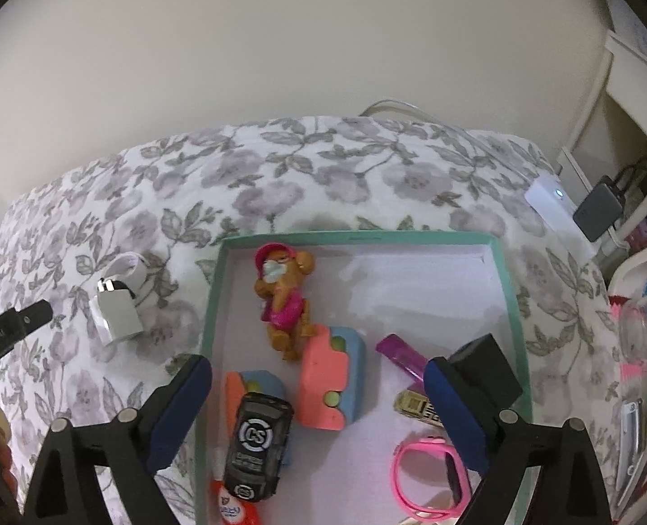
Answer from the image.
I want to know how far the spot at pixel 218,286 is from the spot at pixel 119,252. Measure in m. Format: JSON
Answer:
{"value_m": 0.166}
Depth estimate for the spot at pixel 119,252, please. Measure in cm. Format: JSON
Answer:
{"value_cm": 25.6}
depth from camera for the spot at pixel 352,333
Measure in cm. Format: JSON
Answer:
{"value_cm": 18.2}
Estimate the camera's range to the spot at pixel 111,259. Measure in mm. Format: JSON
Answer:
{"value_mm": 252}
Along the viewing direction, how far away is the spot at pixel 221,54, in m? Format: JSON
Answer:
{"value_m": 0.288}
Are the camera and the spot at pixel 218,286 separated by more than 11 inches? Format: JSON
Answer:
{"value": false}
